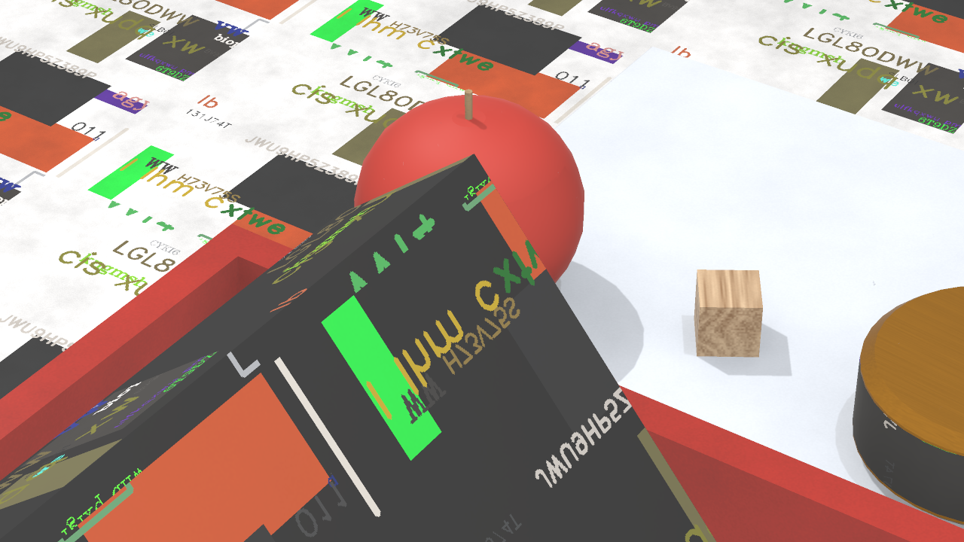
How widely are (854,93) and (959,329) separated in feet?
5.004

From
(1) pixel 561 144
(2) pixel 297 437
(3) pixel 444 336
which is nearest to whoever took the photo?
(2) pixel 297 437

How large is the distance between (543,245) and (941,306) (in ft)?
0.420

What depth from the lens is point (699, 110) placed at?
2.960ft

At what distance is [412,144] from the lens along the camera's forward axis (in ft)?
2.505

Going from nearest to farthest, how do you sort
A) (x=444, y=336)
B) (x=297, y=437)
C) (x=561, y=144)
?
(x=297, y=437), (x=444, y=336), (x=561, y=144)

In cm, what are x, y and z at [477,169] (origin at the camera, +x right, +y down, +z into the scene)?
(-0.1, -2.3, 53.1)

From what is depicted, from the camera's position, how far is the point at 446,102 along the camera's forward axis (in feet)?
2.556

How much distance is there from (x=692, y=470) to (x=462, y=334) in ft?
0.454

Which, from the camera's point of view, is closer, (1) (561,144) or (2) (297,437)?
(2) (297,437)

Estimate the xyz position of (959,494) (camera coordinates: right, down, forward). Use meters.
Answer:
(0.143, 0.067, 0.703)

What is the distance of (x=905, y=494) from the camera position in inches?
28.19

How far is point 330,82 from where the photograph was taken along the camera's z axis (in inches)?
88.81

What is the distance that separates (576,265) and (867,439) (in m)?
0.140

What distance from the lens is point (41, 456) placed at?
491mm

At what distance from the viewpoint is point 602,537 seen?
527mm

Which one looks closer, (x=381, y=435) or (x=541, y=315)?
(x=381, y=435)

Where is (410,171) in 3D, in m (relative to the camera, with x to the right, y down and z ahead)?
(-0.023, -0.032, 0.758)

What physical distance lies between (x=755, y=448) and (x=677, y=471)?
0.075ft

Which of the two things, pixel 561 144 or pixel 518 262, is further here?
pixel 561 144

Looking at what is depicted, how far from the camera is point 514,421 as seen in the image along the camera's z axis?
51.9 cm

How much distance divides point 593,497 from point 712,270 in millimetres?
266

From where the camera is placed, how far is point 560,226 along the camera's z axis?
0.766 meters
